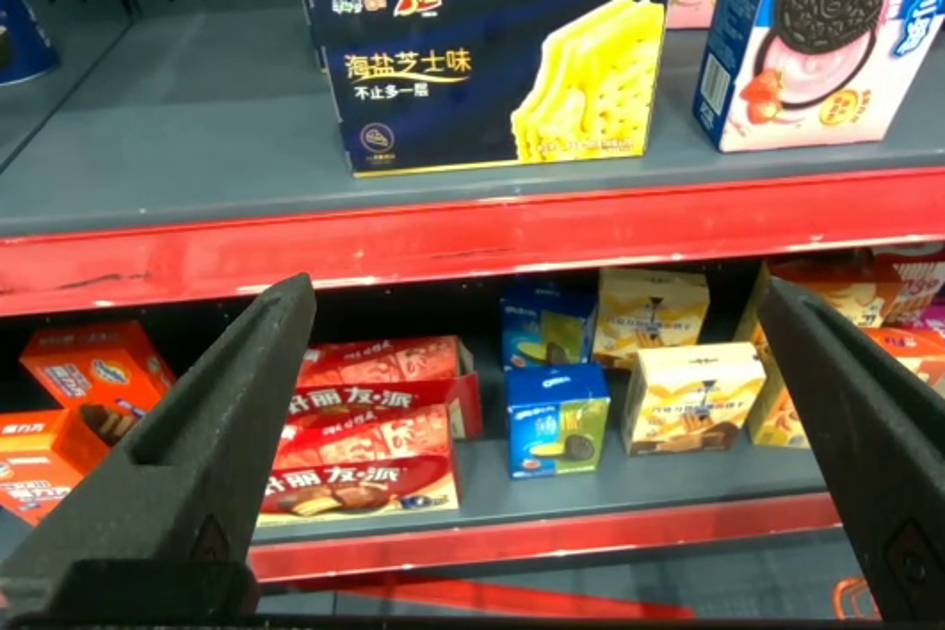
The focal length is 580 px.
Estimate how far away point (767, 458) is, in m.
0.606
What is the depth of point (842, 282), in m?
0.563
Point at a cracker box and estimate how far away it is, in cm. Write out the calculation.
Position in the image: (484, 70)
Edge pixels: (330, 82), (655, 82)
Span in the image = 655 - 330 = 325 px
True span ~ 14.5 cm
Distance = focal length * true span / span in the image = 580 * 14.5 / 325 = 25.9 cm
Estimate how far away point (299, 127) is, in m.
0.322
